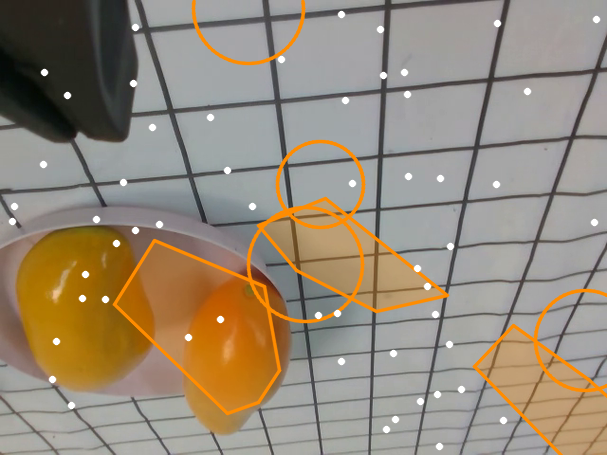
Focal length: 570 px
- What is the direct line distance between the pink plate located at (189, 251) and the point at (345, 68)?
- 143 mm
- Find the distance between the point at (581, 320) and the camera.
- 427 mm
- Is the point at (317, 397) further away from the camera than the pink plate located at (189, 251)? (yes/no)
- yes
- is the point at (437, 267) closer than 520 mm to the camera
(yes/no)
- yes
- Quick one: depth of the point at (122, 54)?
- 108 mm
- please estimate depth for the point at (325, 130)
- 275 mm
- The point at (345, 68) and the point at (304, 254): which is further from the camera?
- the point at (304, 254)
